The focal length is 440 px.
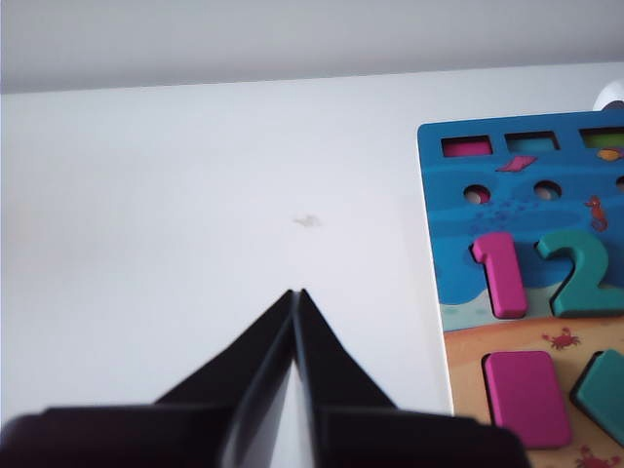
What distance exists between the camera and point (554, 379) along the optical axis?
173 mm

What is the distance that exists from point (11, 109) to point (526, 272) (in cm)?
58.8

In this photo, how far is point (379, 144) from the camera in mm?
394

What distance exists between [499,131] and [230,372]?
23.0cm

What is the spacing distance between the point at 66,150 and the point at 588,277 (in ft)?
1.480

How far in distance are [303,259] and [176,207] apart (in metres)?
0.123

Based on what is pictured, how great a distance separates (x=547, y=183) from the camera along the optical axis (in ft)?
0.774

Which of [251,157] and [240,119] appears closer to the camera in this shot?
[251,157]

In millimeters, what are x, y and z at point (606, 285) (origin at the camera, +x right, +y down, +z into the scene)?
(126, 22, 196)

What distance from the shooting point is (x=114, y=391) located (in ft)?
0.800

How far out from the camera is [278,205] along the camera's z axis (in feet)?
1.115

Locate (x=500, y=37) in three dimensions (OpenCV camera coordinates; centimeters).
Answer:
(19.5, -21.4, 48.2)

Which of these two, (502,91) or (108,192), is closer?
(108,192)

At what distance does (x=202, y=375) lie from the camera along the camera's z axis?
0.237ft

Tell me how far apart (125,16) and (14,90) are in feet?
0.635

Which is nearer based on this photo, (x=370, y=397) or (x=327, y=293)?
(x=370, y=397)

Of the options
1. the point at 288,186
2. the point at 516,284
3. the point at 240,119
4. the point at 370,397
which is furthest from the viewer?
the point at 240,119

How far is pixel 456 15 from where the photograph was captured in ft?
1.544

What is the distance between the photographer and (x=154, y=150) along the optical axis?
0.422 meters

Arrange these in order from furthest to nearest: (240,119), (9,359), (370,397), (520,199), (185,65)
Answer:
(185,65) > (240,119) > (9,359) > (520,199) > (370,397)

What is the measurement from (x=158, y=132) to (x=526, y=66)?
0.402 metres

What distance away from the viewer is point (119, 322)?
27.4 cm

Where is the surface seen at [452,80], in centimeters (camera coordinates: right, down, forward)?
(14.3, -16.7, 47.8)
